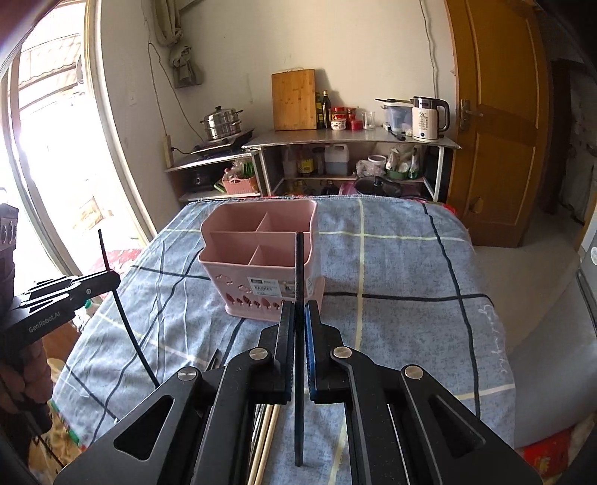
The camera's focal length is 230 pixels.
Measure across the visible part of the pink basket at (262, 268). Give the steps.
Real span ≈ 16.9 cm
Edges: (255, 202), (266, 320)
Apparent span = √((266 - 255)² + (320 - 202)²) = 119 px
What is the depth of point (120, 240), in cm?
212.4
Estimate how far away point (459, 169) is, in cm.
104.2
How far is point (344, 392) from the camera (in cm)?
6.5
